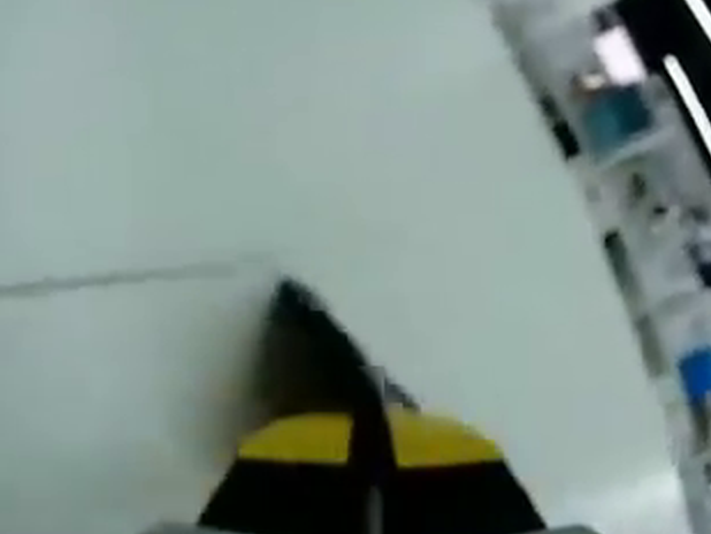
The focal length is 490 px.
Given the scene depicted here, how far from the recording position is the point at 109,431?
4.28 inches

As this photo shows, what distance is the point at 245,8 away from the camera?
22.5cm

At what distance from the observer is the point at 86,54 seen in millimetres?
137

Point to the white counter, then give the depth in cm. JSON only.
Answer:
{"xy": [26, 81], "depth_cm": 11.6}

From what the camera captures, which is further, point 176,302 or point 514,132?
point 514,132

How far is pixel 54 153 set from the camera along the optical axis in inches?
4.70

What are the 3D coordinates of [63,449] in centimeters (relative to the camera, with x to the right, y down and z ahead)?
(-6.9, 4.6, 9.7)

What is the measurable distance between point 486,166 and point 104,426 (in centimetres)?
41.8

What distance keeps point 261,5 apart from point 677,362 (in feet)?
8.701

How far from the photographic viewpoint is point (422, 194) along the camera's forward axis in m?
0.311

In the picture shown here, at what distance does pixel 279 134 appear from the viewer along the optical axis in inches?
8.35

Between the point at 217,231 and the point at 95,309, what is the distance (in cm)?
5.7

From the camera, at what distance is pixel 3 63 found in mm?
109

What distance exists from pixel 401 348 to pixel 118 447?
0.145 metres

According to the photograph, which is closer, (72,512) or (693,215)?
(72,512)

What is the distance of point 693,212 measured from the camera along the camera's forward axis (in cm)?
542.0

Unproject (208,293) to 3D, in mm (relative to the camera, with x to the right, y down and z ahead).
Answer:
(-47, 9, 152)

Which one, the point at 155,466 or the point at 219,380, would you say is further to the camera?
the point at 219,380
